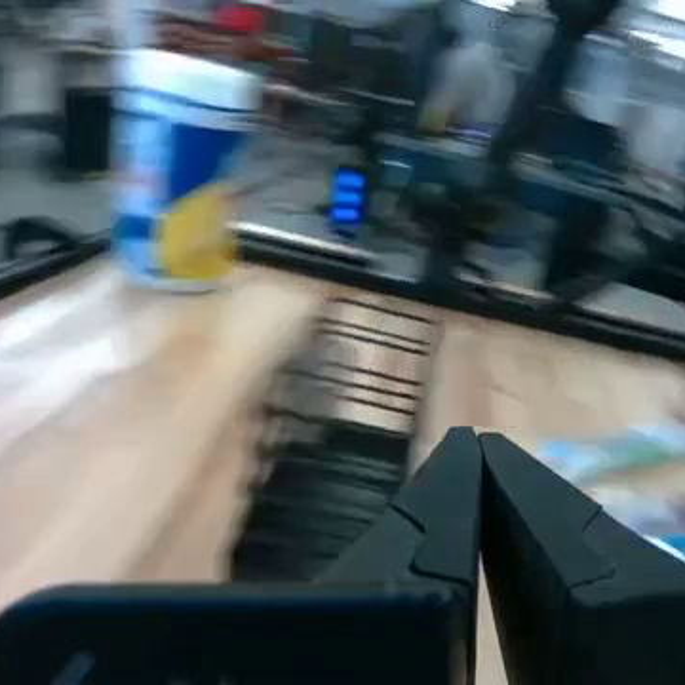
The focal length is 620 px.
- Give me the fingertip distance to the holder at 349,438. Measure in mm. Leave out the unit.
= 335
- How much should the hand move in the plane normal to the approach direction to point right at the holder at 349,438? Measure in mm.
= left 61; down 153
